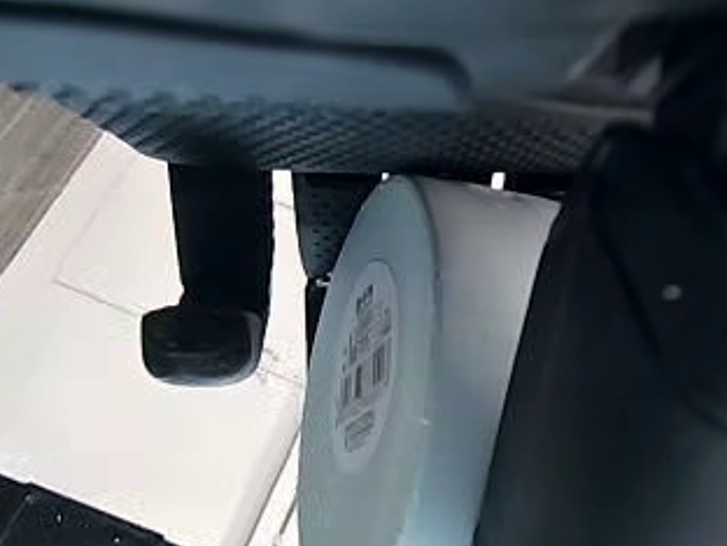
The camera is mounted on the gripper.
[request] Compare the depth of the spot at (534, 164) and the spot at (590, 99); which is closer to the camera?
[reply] spot at (590, 99)
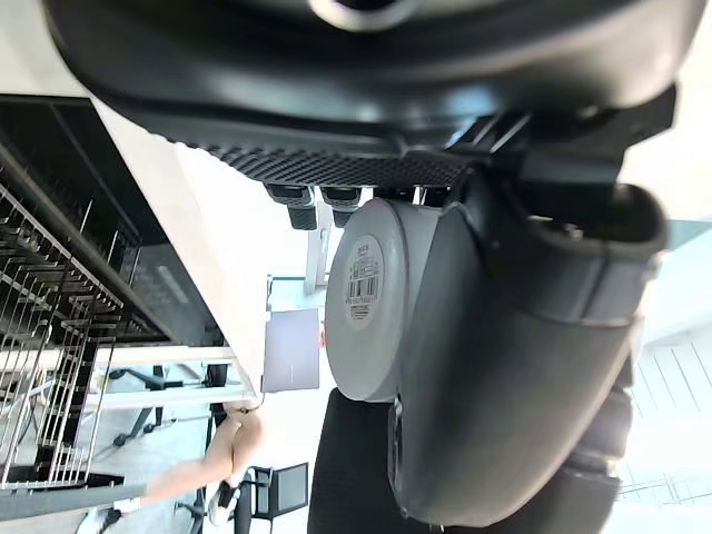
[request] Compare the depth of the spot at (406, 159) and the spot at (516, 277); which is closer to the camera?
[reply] spot at (516, 277)
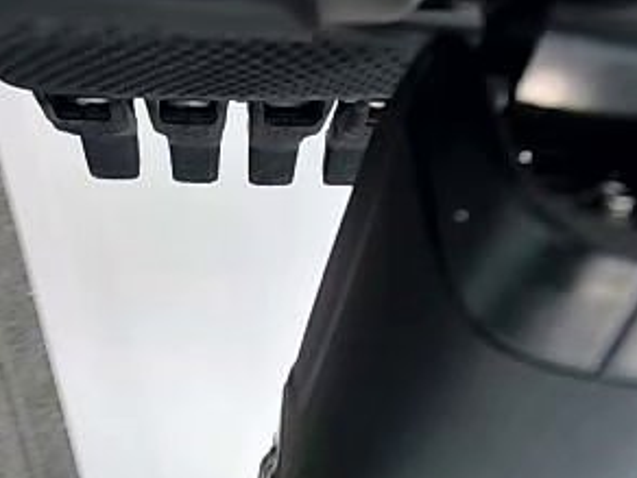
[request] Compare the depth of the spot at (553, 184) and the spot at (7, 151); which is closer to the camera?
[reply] spot at (553, 184)
